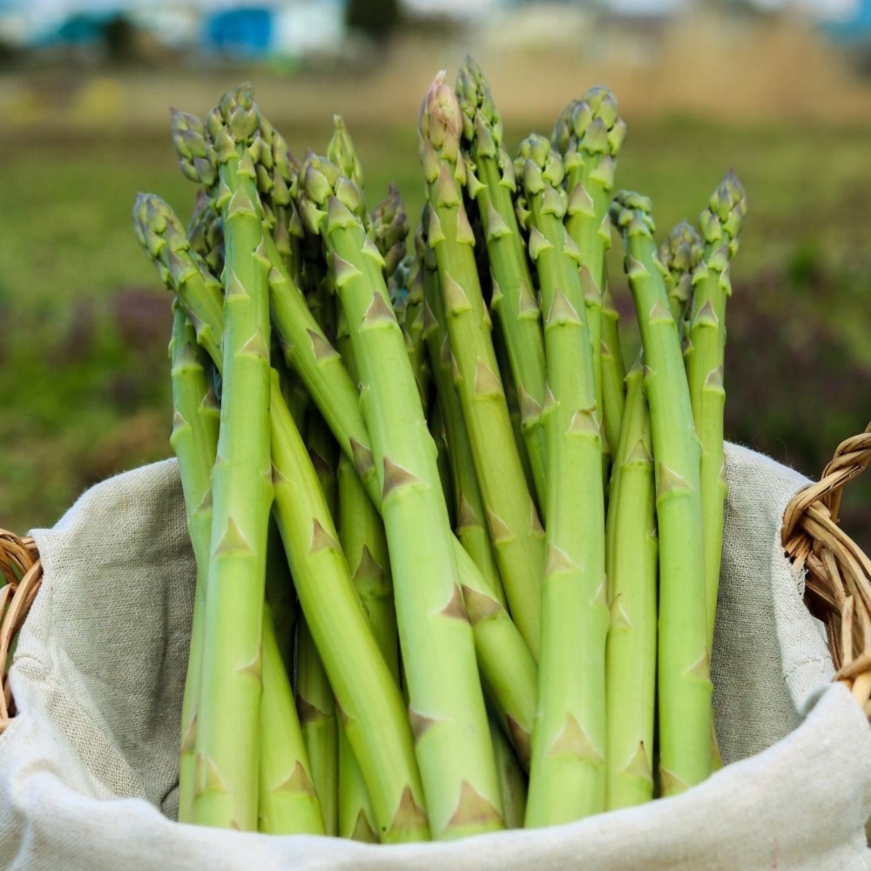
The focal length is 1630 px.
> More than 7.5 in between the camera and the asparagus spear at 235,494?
Yes
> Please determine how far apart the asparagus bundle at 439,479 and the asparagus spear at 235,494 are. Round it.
6 cm
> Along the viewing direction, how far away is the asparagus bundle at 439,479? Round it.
47 cm
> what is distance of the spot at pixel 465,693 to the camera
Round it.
43 cm
